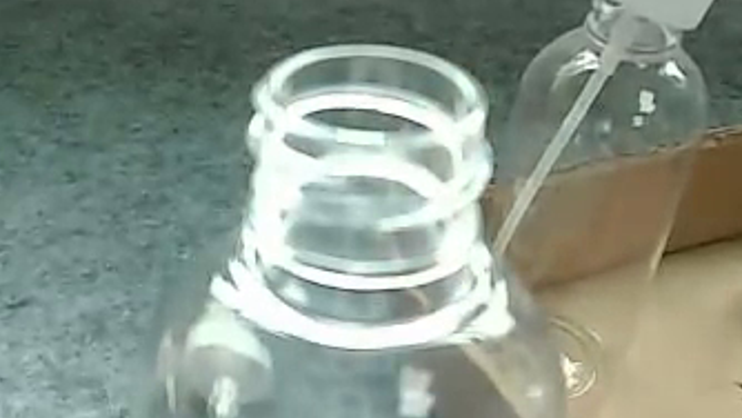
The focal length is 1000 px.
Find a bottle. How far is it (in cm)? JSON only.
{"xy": [609, 96], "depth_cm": 21.5}
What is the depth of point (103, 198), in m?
0.326
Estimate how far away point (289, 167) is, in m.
0.088
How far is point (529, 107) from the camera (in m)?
0.226
